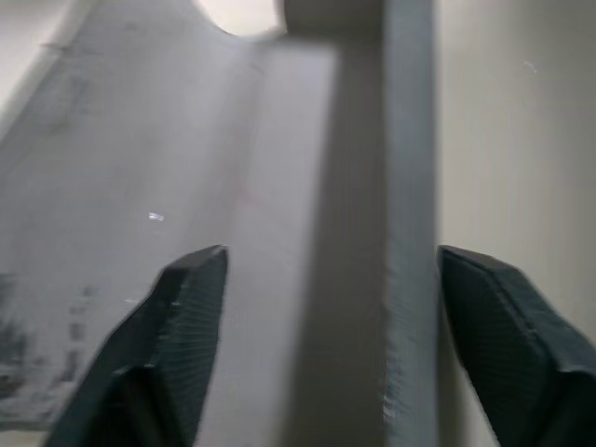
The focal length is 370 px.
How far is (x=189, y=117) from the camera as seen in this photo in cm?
13.9

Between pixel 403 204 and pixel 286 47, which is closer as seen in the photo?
pixel 403 204

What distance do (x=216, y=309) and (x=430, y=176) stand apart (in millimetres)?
62

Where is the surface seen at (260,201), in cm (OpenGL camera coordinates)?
(-1.3, 0.8, -12.1)

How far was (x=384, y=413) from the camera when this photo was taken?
0.081m

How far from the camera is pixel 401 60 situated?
0.360 ft

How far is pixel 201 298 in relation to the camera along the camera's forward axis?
77mm

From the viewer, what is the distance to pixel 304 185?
0.122m

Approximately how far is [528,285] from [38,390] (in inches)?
4.36

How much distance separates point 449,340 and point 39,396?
97mm

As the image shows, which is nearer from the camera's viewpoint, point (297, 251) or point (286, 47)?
point (297, 251)

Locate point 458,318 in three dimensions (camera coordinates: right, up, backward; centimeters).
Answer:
(3.6, -2.1, -8.1)

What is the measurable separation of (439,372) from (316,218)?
5.5cm

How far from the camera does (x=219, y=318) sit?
0.283 ft

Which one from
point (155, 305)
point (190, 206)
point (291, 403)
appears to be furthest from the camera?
point (190, 206)

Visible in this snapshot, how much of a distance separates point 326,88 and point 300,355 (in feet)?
0.328

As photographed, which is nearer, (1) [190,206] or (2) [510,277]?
(2) [510,277]

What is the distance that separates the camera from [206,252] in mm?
90

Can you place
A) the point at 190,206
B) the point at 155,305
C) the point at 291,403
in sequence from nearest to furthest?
the point at 155,305 < the point at 291,403 < the point at 190,206

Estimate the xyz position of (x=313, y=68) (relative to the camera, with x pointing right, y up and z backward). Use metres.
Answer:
(0.006, 0.064, -0.147)

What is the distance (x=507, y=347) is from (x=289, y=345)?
5.2 cm

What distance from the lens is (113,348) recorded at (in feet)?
0.198

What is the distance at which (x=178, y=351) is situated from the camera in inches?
2.53
